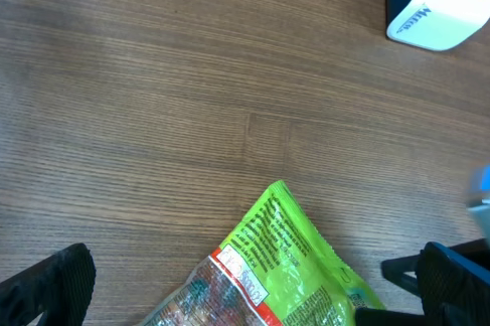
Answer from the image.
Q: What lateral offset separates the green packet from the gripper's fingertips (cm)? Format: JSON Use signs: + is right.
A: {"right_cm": 1.1}
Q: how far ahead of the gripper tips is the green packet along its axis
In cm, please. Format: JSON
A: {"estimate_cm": 9.1}
